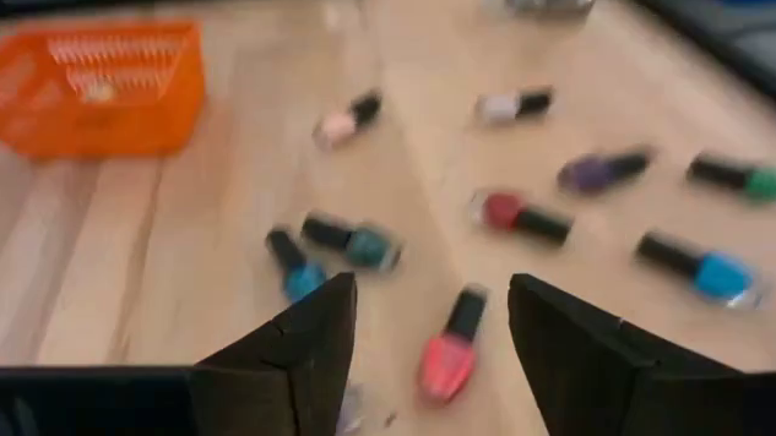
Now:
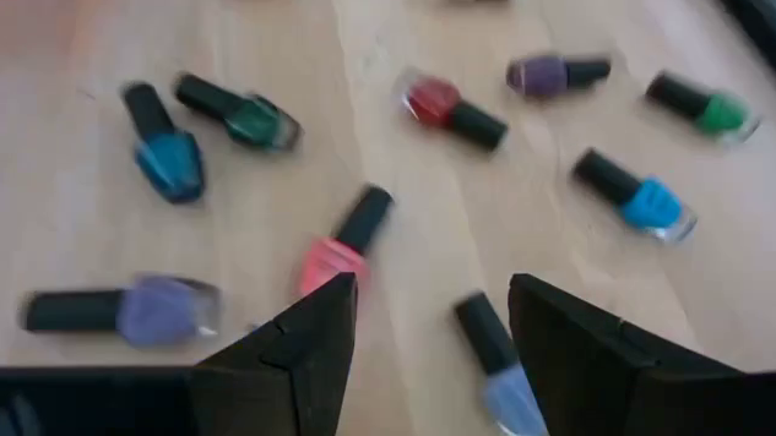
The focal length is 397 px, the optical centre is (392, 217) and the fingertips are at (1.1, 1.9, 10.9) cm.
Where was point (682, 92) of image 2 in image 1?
[723, 169]
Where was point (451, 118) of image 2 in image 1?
[522, 220]
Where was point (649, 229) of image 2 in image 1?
[720, 300]
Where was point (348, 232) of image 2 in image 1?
[454, 329]
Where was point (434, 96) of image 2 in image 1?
[505, 205]
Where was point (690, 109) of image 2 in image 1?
[736, 182]
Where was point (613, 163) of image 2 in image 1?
[675, 239]
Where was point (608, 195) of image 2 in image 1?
[677, 270]
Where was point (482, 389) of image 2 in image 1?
out of view
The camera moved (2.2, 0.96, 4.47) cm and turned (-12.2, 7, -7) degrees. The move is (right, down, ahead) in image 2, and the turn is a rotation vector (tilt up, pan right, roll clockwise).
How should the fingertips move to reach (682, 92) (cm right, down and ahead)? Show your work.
Match in image 1: (723, 169)
Lens distortion: small
Without the rotation = (723, 169) rotated by (12.2, -7, 7) degrees = (666, 125)
Disparity in y = 125 − 92 = 33 px
Pixels from centre = 125 − 217 = -92 px
Depth = (focal length × move down − pixels from centre × move ahead) ÷ disparity = (397 × 0.96 − (-92) × 4.47) ÷ 33 = (381.12 − (-411.24)) ÷ 33 = 792.36 ÷ 33 = 24.0 cm
Right of the camera ≈ 17.8 cm
Down from the camera ≈ -7.7 cm
From the fingertips = (right, down, depth) − fingertips = (17.8, -7.7, 24.0) − (1.1, 1.9, 10.9) = (16.7, -9.6, 13.1) cm
Would closing now pinch that exact spot? no
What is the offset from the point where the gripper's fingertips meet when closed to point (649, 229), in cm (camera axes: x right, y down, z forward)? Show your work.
Match in image 1: (720, 300)
Lens distortion: small, but the parallax is too slight for a reliable depth
Depth ≈ 19.4 cm
Right of the camera = (x − centre x) × depth ÷ focal length = (649 − 392) × 19.4 ÷ 397 = 12.6 cm
Down from the camera = (y − centre y) × depth ÷ focal length = (229 − 217) × 19.4 ÷ 397 = 0.6 cm
From the fingertips = (right, down, depth) − fingertips = (12.6, 0.6, 19.4) − (1.1, 1.9, 10.9) = (11.5, -1.3, 8.5) cm
Would closing now pinch that exact spot? no
